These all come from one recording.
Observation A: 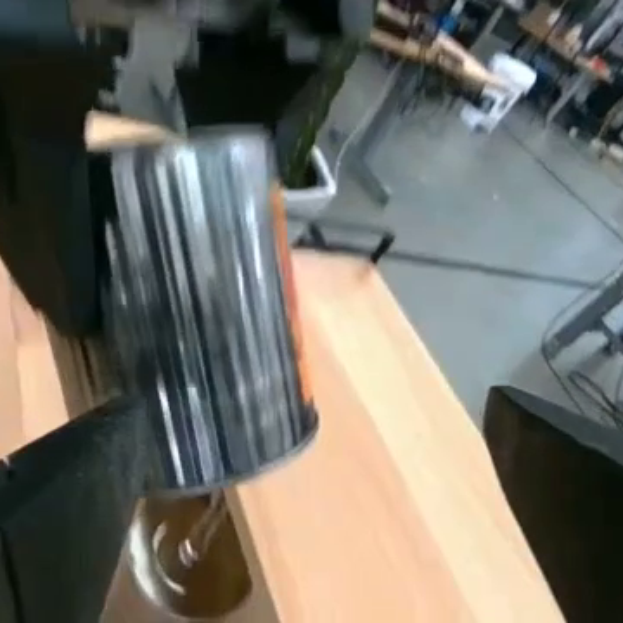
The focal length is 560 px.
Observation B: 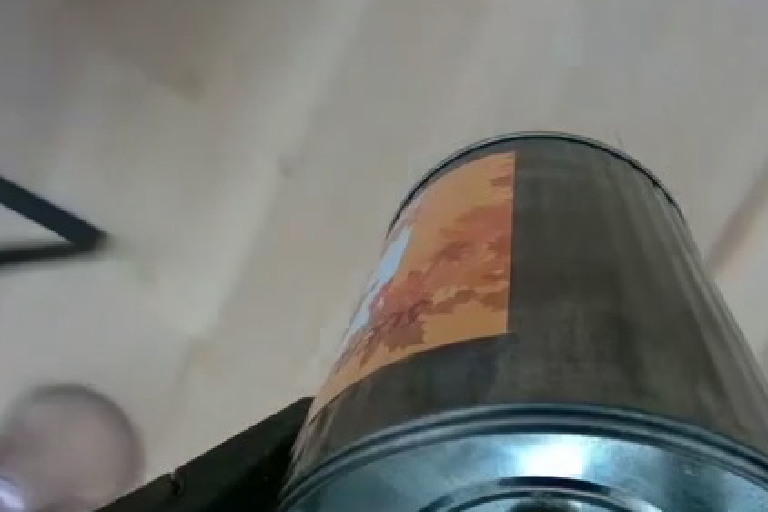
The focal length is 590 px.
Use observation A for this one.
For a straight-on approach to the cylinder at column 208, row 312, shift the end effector 2.4 cm left and 0.7 cm up.
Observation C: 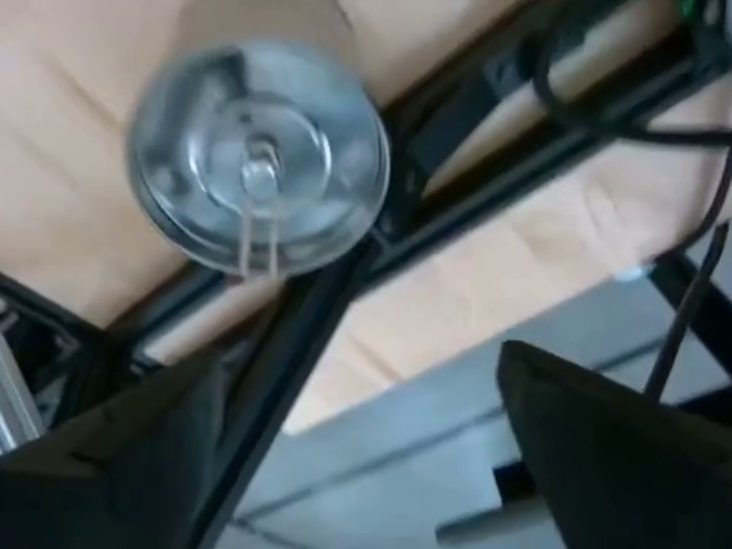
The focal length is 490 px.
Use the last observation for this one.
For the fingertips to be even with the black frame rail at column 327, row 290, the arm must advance 7.0 cm.
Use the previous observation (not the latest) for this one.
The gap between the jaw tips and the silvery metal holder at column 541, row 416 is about 5.0 cm.
